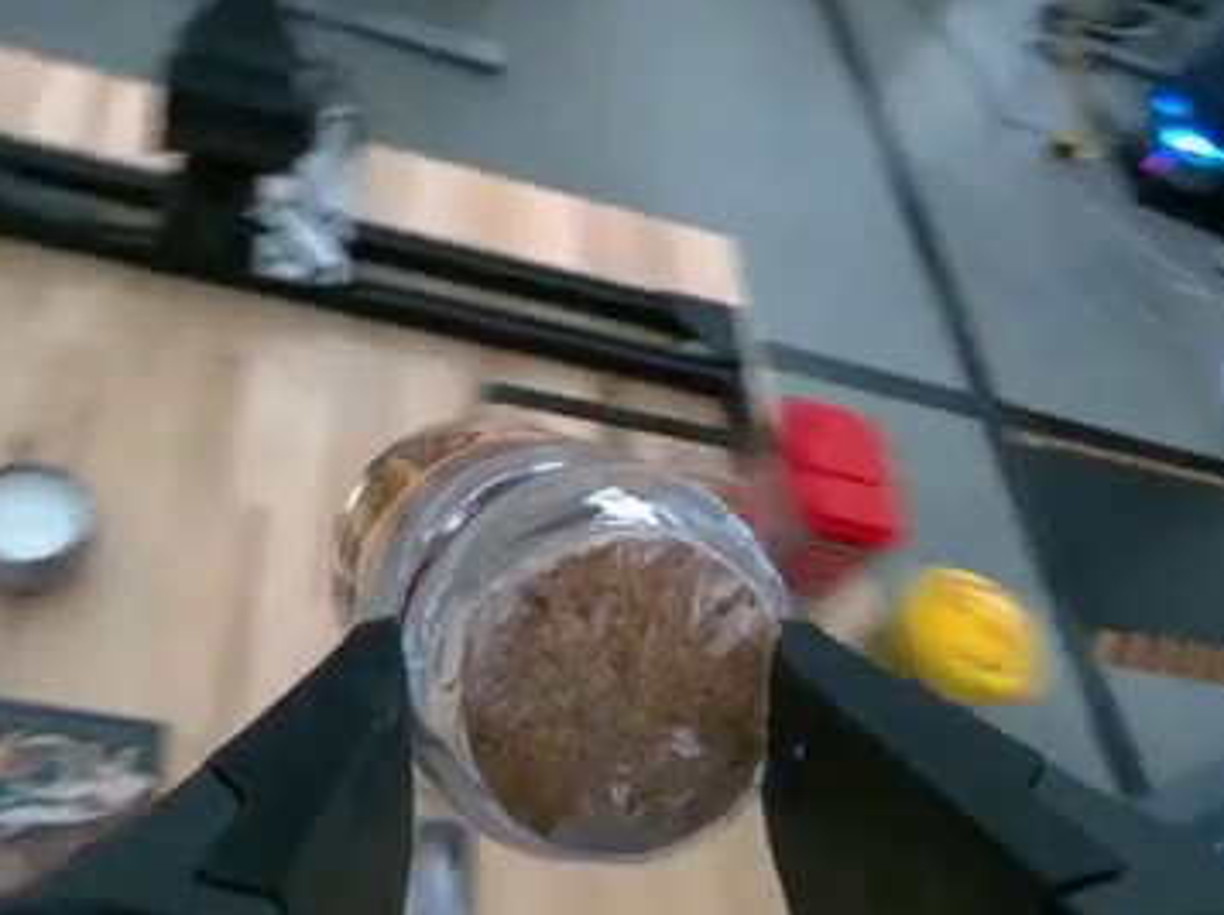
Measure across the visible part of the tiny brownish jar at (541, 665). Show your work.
Physical size ≈ 3.9 cm
Edges: (486, 832), (612, 455)
Size in the image = sqrt((612 - 486)^2 + (832 - 455)^2) = 397 px
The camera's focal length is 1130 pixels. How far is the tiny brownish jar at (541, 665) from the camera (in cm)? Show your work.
Distance from the camera = focal length * physical size / size in the image = 1130 * 3.9 / 397 = 11.1 cm
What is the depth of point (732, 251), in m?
0.90
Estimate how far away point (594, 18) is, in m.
2.53
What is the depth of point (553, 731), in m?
0.10
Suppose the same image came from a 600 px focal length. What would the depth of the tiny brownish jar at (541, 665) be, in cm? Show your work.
Distance from the camera = focal length * physical size / size in the image = 600 * 3.9 / 397 = 5.9 cm
